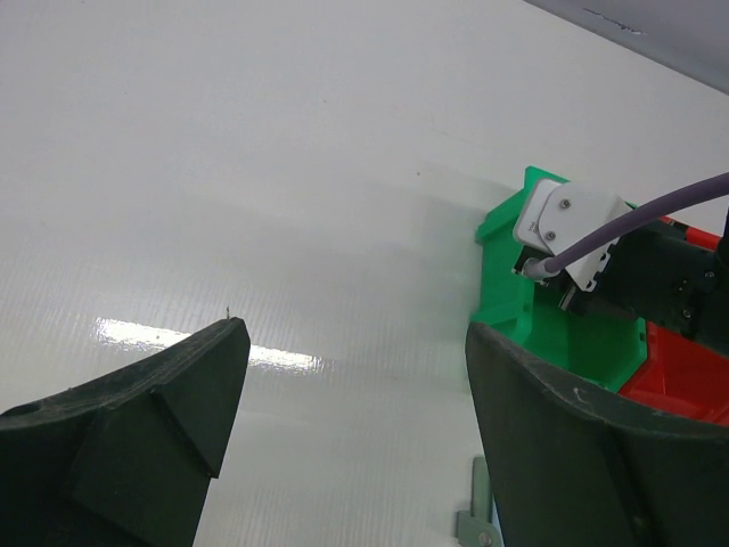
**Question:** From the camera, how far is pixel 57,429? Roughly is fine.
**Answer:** Approx. 6cm.

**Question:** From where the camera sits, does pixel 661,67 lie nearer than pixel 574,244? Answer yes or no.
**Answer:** No.

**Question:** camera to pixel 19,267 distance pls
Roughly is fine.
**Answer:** Approx. 31cm.

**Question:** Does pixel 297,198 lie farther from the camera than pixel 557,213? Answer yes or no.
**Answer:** Yes.

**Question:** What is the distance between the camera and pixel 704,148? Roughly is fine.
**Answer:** Approx. 58cm.

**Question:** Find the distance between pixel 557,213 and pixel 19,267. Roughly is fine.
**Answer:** Approx. 36cm.

